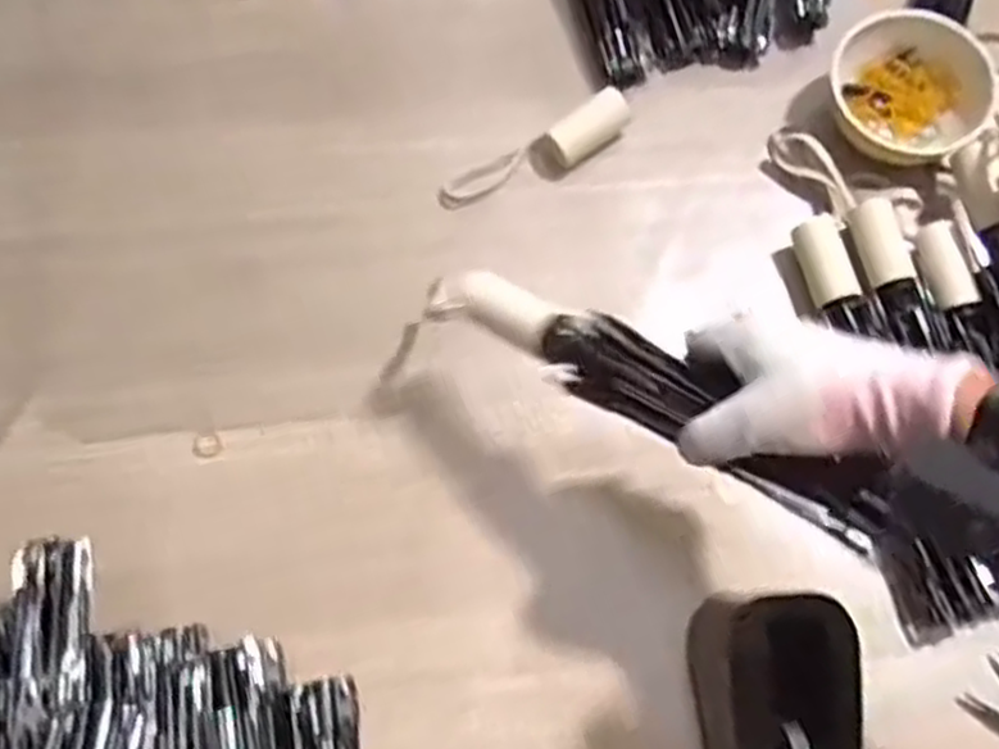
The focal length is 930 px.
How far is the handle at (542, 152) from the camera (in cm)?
68.1
